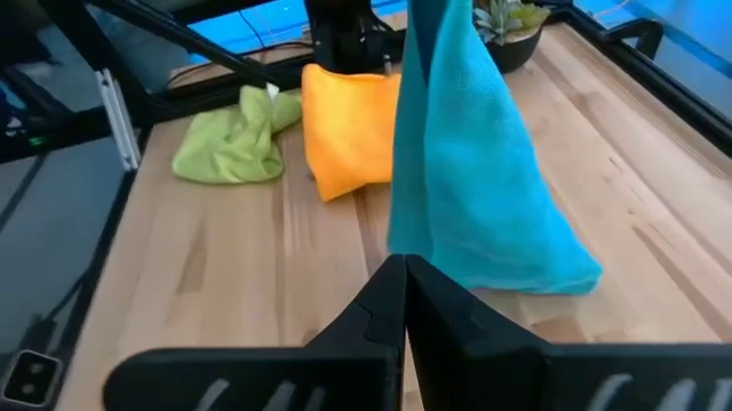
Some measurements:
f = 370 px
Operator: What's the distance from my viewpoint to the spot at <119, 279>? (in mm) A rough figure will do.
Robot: About 427 mm
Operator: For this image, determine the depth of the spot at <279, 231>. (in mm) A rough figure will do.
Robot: About 434 mm
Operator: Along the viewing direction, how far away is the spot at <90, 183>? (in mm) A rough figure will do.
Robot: About 550 mm
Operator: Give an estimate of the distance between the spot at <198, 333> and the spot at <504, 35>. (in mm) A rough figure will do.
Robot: About 519 mm
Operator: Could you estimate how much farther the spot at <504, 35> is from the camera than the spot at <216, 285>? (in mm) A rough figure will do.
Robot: About 95 mm
